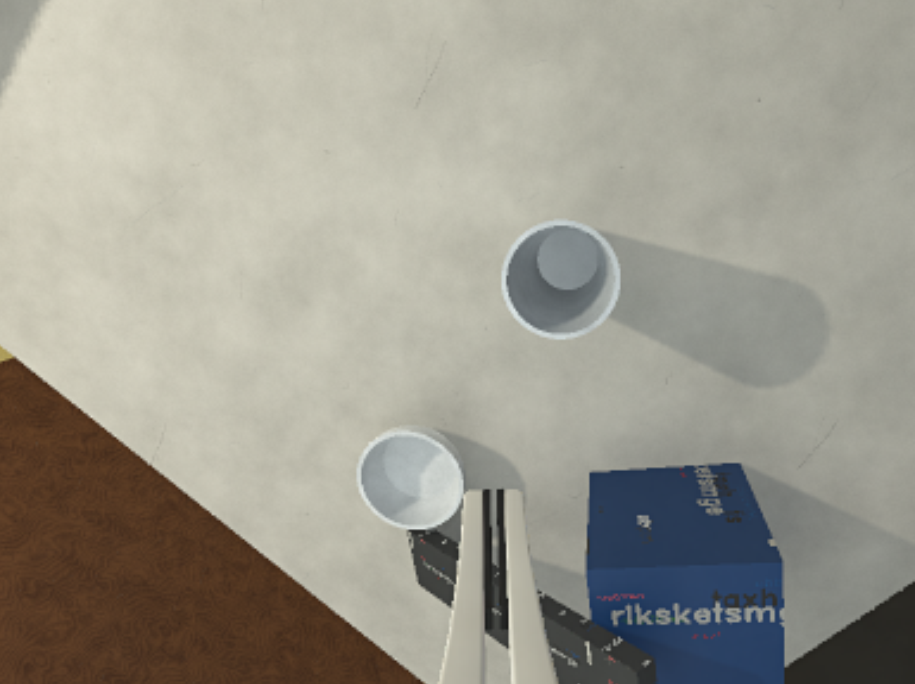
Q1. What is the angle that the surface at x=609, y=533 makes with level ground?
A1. Around 90 deg

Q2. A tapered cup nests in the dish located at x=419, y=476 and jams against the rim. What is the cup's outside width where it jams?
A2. Around 74 mm

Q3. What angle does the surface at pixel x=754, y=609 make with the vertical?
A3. Around 90 deg

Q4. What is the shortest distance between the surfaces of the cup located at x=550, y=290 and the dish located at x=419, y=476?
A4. Around 124 mm

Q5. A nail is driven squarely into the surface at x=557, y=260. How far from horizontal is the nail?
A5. Around 90 deg

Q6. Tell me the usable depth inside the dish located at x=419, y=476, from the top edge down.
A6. Around 29 mm

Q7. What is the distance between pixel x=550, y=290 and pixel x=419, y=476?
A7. Around 179 mm

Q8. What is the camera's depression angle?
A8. Around 71 deg

